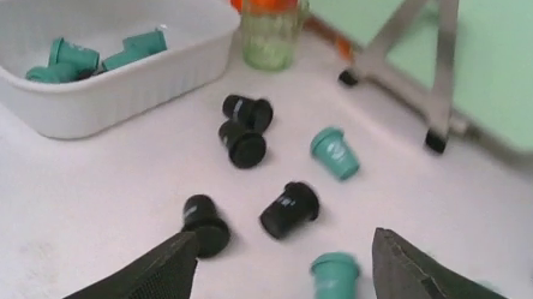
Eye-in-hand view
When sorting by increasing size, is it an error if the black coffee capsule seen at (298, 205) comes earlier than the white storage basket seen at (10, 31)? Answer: No.
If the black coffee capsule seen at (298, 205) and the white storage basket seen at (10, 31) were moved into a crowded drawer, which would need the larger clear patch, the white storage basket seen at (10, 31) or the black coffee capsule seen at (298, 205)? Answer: The white storage basket.
